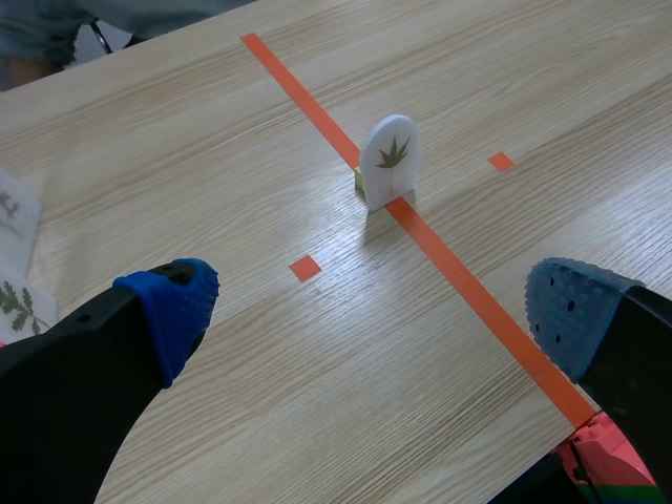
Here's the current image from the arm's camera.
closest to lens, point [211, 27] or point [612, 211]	point [612, 211]
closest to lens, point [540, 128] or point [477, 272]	point [477, 272]
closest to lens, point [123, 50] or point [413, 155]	point [413, 155]
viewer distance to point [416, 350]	12.3 inches
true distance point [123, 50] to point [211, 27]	4.4 inches
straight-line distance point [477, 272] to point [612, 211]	5.5 inches
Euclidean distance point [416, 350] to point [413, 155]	6.2 inches
